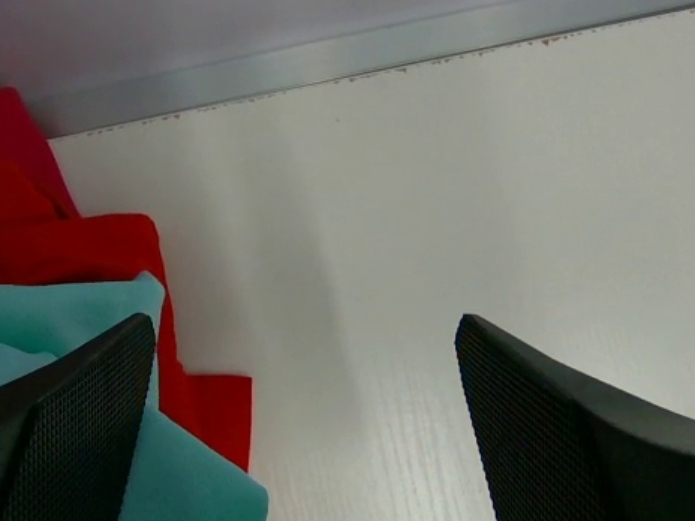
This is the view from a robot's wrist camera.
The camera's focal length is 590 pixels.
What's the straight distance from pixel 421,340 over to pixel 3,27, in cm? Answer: 20.9 centimeters.
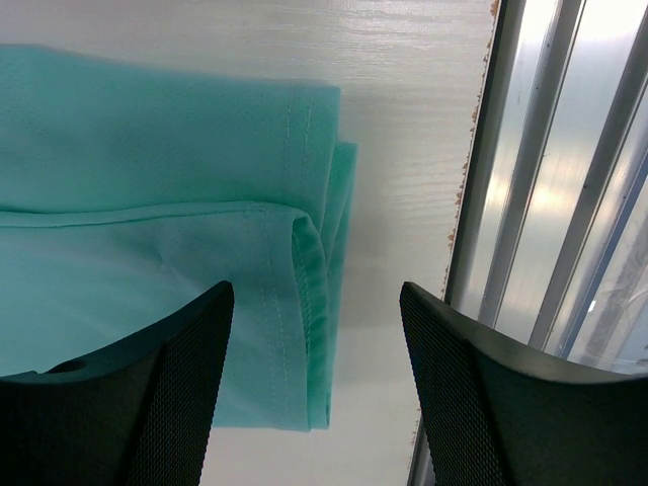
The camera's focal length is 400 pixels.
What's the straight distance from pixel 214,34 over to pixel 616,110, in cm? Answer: 13.7 centimeters.
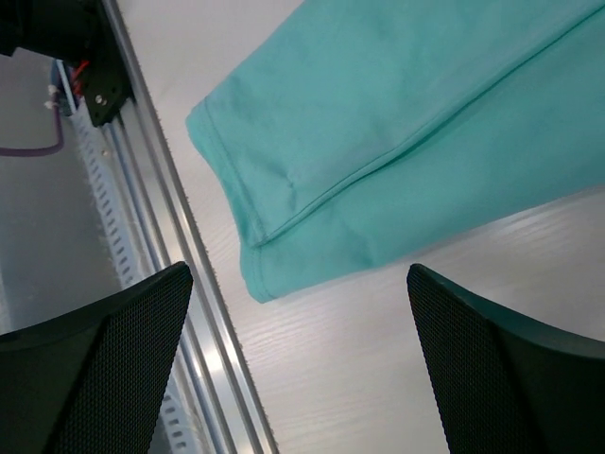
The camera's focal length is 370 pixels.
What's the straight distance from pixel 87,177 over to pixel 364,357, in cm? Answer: 36.7 centimeters.
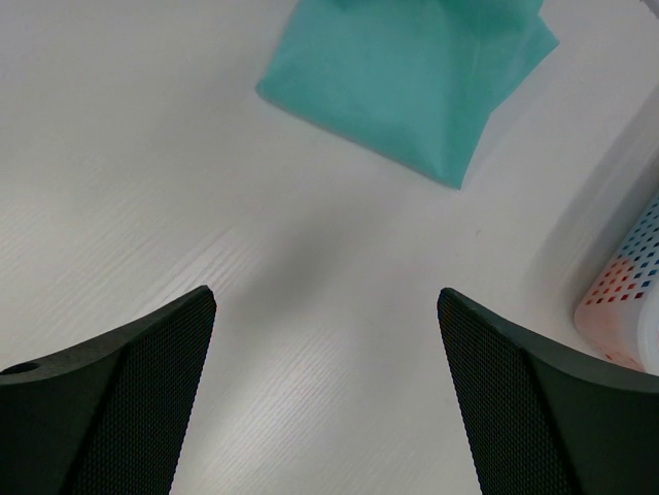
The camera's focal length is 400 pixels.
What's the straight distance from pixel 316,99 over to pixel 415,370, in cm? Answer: 23.1 centimeters.
